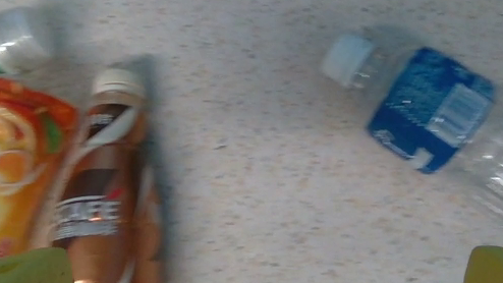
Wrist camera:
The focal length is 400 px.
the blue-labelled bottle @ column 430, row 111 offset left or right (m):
right: 0.086
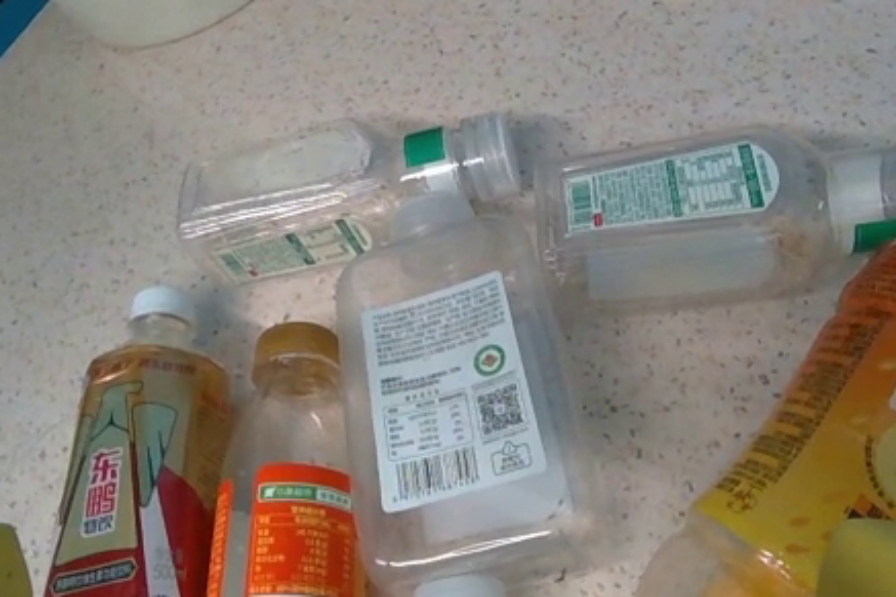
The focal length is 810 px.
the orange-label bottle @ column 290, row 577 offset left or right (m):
left: 0.042
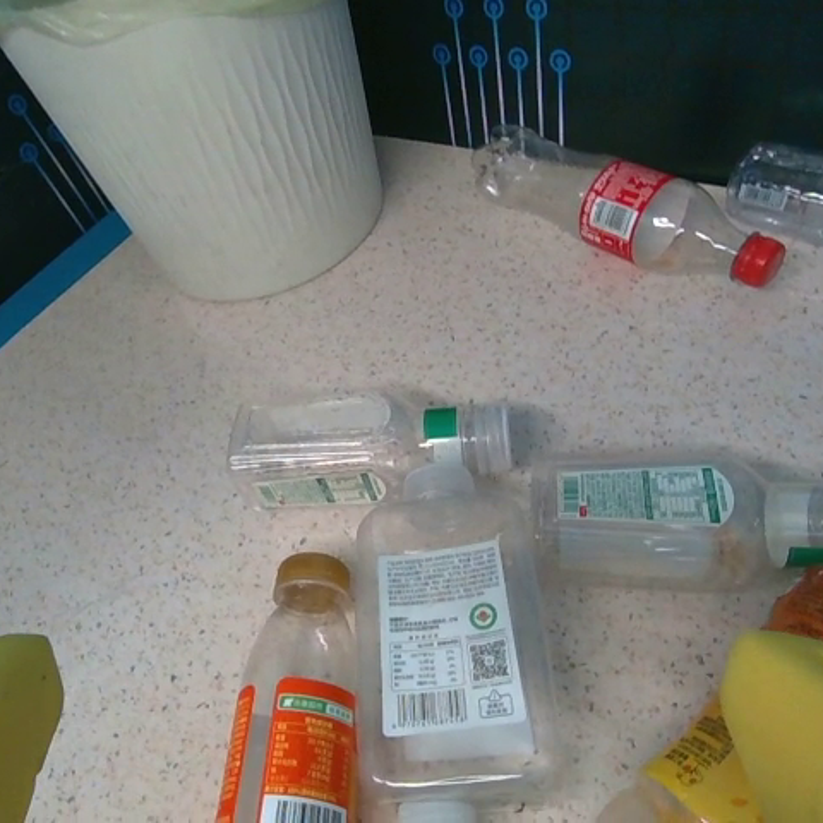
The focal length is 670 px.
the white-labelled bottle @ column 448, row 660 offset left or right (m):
right: 0.029
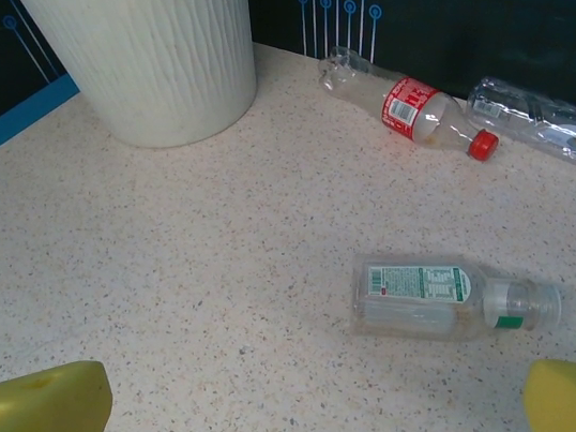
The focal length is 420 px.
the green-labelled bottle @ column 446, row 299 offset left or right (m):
right: 0.101
